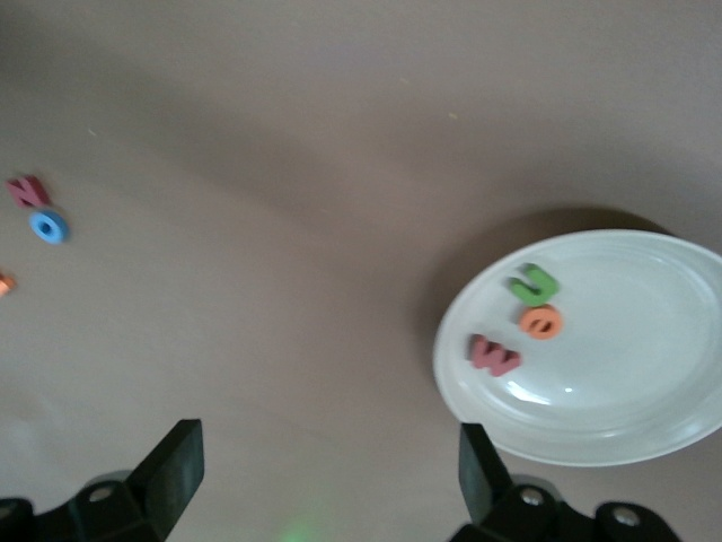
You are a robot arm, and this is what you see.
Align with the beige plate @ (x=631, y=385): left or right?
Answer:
Right
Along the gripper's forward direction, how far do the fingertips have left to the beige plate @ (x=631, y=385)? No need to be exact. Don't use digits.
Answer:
Six inches
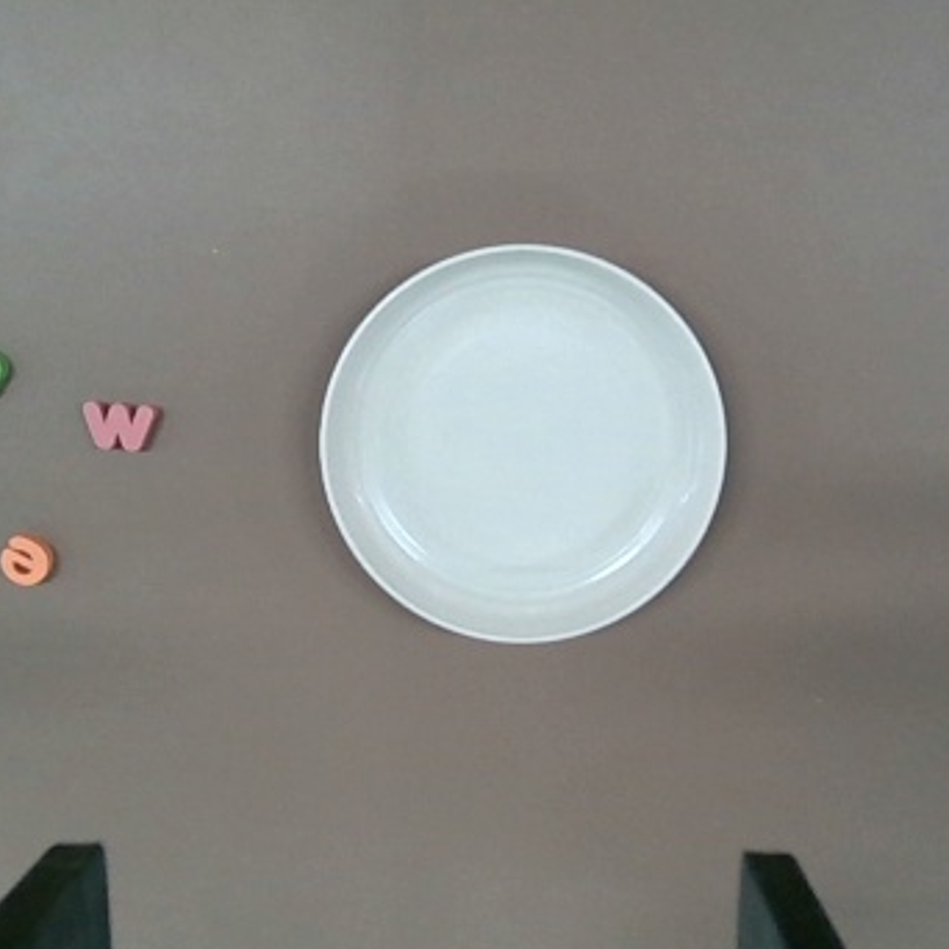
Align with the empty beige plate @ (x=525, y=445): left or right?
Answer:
Right
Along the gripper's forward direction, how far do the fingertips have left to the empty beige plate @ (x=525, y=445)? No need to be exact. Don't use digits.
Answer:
Fifteen inches
